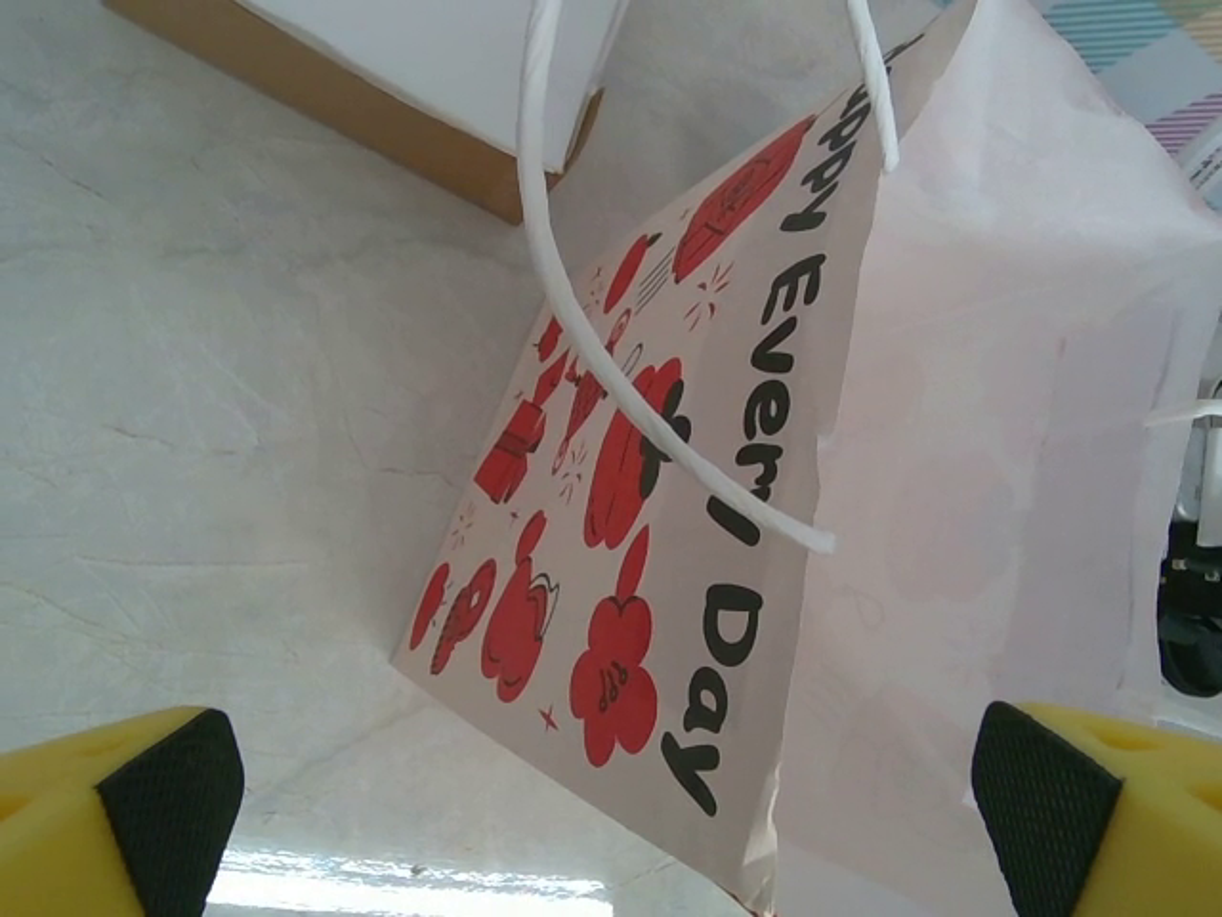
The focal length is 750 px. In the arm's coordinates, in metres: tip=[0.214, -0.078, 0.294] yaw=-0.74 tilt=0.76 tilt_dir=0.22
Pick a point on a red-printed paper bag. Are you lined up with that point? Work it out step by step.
Red-printed paper bag: at (600, 539)
Where the gripper would land if it went straight down: (308, 621)
Gap right in the picture ≈ 0.051 m
Gap up in the picture ≈ 0.030 m
Picture right, in the arm's axes = (cos(yaw), sin(yaw)) = (cos(-0.74), sin(-0.74)) = (0.738, -0.674)
Picture up, in the arm's axes = (-sin(yaw), cos(yaw)) = (0.674, 0.738)
Move = gap right × picture right + gap up × picture up = 0.051 × (0.738, -0.674) + 0.030 × (0.674, 0.738) = (0.058, -0.012) m
Goal = tip + move = (0.214, -0.078) + (0.058, -0.012) = (0.272, -0.090) m
Length of the move = √(0.058² + (-0.012)²) = 0.059 m
Lined up (within 0.02 m)? 0.059 ≥ 0.02, so no
